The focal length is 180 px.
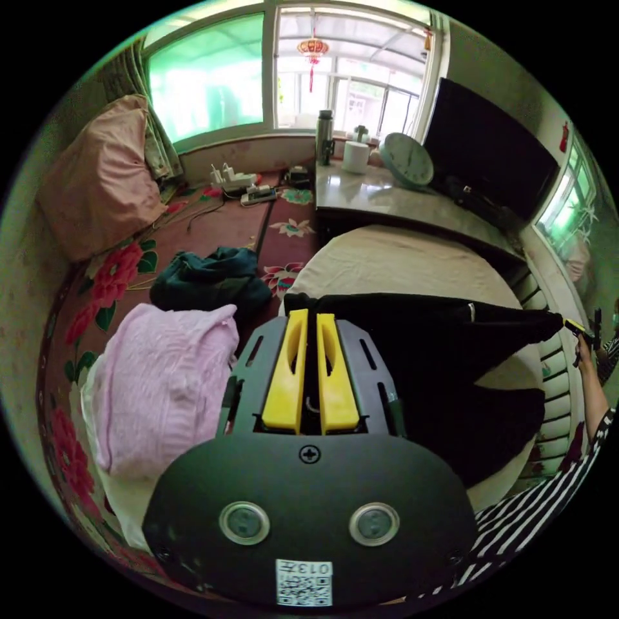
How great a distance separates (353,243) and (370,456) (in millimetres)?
684

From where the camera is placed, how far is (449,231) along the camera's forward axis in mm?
682

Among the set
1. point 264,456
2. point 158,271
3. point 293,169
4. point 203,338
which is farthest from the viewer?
point 293,169

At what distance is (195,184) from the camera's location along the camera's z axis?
107.1cm

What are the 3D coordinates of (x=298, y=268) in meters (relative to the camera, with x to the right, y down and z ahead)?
(-0.051, -0.175, 0.667)

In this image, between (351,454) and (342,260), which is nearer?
(351,454)

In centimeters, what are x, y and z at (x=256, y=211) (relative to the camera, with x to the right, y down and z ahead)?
(-29.2, -54.2, 83.3)

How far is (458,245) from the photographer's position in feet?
2.333

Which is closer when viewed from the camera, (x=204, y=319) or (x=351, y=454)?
(x=351, y=454)

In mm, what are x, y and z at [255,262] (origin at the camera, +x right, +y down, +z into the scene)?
(-199, -186, 604)

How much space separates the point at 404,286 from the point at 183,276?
71.1cm

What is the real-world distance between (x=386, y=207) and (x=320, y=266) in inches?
18.22

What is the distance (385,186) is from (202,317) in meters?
1.079

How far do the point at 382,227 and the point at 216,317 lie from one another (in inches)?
28.83

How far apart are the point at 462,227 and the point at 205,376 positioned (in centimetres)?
122.1

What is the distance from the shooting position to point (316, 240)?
744mm

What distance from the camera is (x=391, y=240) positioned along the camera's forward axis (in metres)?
0.664

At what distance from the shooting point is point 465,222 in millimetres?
754

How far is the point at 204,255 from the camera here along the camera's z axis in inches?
27.22

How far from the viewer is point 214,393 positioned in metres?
0.215

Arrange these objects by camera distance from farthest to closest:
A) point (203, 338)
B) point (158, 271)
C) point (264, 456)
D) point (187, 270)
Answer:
point (158, 271) → point (187, 270) → point (203, 338) → point (264, 456)

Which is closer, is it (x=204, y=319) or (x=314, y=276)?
(x=204, y=319)

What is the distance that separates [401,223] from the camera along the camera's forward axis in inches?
27.11
